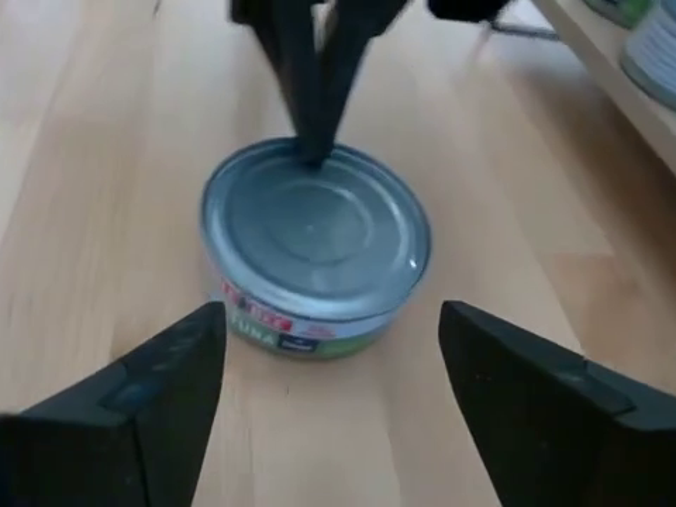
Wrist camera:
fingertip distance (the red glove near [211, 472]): no red glove visible
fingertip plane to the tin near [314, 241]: 6.3cm
